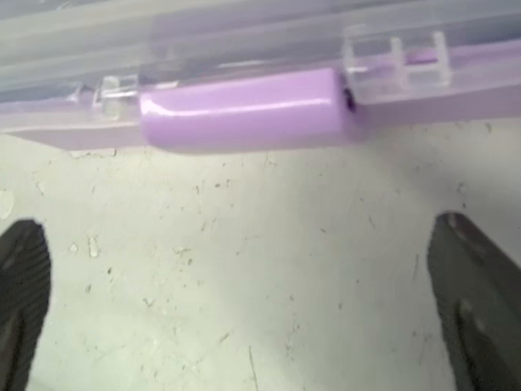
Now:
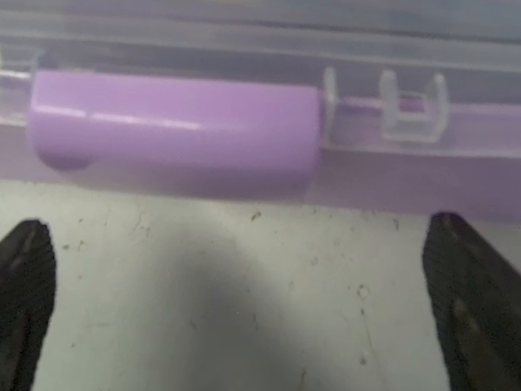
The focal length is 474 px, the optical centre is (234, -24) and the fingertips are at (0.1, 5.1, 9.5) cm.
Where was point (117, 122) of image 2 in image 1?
[198, 117]
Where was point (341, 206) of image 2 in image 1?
[431, 122]
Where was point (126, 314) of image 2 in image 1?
[270, 228]
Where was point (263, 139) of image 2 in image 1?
[300, 114]
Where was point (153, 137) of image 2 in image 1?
[225, 124]
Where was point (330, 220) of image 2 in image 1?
[426, 133]
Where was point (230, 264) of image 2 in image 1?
[344, 181]
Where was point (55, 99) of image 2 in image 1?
[155, 110]
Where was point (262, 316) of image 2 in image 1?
[377, 218]
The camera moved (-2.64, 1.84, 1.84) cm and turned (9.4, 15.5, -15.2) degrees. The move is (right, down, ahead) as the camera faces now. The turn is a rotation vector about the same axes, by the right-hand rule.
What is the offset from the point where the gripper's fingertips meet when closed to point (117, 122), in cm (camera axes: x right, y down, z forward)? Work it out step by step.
Same point in image 1: (198, 117)
Lens distortion: small
With the camera's turn undone = (198, 117) rotated by (-9.4, -15.5, 15.2) degrees = (4, 185)
Parallax in x = 4 − 117 = -113 px
Pixels from centre = 4 − 234 = -230 px
Depth = (focal length × move right − pixels from centre × move ahead) / parallax = (474 × (-2.64) − (-230) × 1.84) / (-113) = (-1251.36 − (-423.2)) / (-113) = -828.16 / (-113) = 7.3 cm
Right of the camera ≈ -1.8 cm
Down from the camera ≈ 2.1 cm
From the fingertips = (right, down, depth) − fingertips = (-1.8, 2.1, 7.3) − (0.1, 5.1, 9.5) = (-1.9, -3.0, -2.2) cm
Between the fingers? no
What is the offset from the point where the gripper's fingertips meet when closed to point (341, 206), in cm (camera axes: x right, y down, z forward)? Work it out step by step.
Same point in image 1: (431, 122)
Lens distortion: small
With the camera's turn undone = (431, 122) rotated by (-9.4, -15.5, 15.2) degrees = (248, 231)
Parallax in x = 248 − 341 = -93 px
Pixels from centre = 248 − 234 = 14 px
Depth = (focal length × move right − pixels from centre × move ahead) / parallax = (474 × (-2.64) − 14 × 1.84) / (-93) = (-1251.36 − 25.76) / (-93) = -1277.12 / (-93) = 13.7 cm
Right of the camera ≈ 3.1 cm
Down from the camera ≈ 6.2 cm
From the fingertips = (right, down, depth) − fingertips = (3.1, 6.2, 13.7) − (0.1, 5.1, 9.5) = (3.0, 1.1, 4.2) cm
Between the fingers? no
